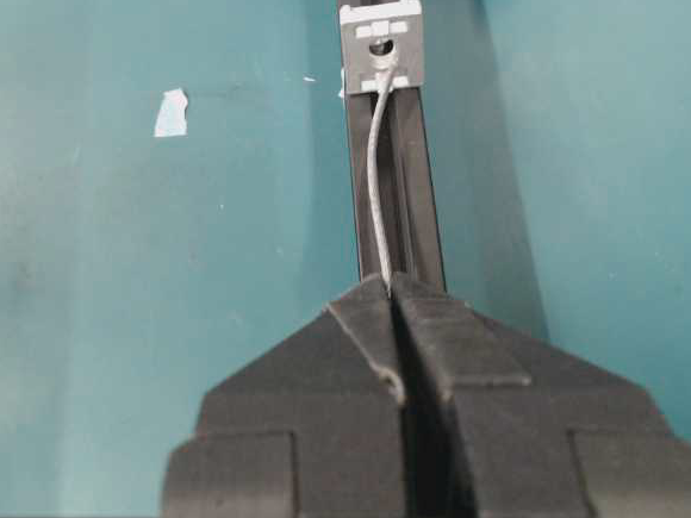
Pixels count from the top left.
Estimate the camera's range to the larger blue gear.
I can't see the larger blue gear here.
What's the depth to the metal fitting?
190 millimetres from the camera.
